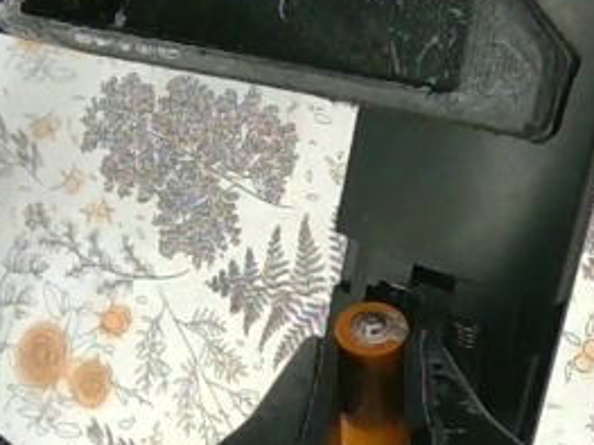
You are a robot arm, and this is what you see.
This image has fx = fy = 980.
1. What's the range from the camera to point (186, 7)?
15.2 centimeters
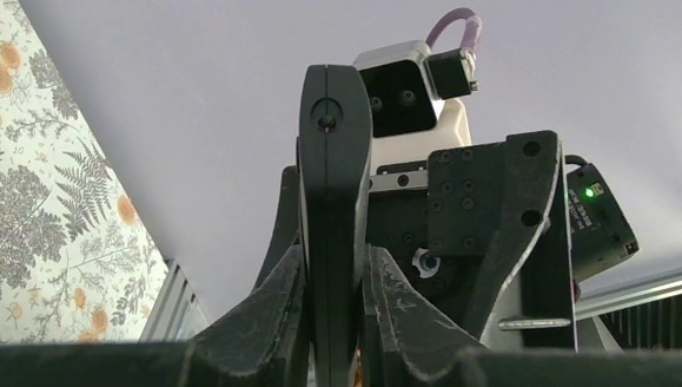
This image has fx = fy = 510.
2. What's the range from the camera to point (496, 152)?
22.6 centimeters
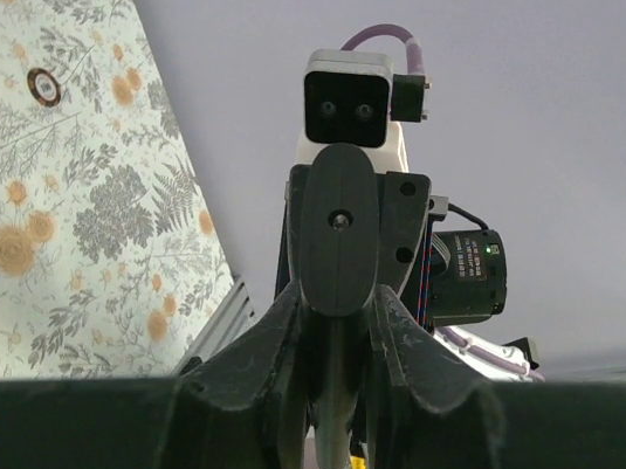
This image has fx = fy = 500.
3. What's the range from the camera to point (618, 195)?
72.7 centimeters
